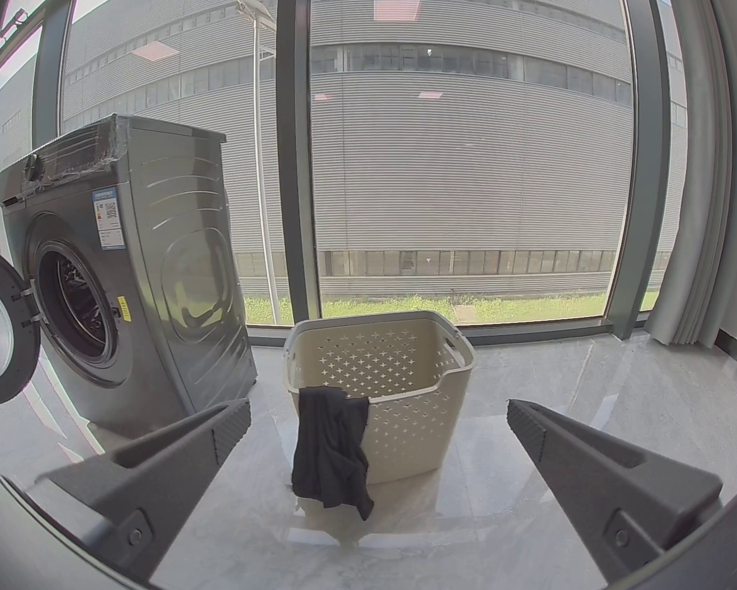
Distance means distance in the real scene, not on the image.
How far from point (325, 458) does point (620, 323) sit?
1.44 m

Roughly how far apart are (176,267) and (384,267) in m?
0.74

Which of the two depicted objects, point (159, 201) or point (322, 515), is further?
point (322, 515)

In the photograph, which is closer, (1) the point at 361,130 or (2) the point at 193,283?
(2) the point at 193,283

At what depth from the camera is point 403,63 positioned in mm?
751

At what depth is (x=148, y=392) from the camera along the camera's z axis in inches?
21.23

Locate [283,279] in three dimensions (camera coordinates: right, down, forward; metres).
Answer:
(-0.351, -0.060, 1.111)

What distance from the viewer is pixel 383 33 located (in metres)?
0.70

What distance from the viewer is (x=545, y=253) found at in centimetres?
104.6

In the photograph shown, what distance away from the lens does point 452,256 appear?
41.62 inches

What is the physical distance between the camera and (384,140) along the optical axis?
0.88 m

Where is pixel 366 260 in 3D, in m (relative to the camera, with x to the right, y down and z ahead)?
(-0.009, -0.135, 1.072)

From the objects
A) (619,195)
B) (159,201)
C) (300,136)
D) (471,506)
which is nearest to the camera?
(159,201)

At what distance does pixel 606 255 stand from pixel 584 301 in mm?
251

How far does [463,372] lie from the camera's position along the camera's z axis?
0.51m

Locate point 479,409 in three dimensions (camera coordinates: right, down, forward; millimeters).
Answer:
(354, 375, 832)

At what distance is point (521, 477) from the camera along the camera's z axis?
1.956 ft

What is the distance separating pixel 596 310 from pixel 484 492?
1.12 metres

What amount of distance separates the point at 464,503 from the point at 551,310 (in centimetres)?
97.2

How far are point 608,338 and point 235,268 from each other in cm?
165.6

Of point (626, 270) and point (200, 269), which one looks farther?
point (626, 270)

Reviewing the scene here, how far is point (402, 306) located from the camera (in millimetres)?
1158

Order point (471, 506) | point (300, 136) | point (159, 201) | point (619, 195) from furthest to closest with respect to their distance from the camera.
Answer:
point (619, 195)
point (300, 136)
point (471, 506)
point (159, 201)
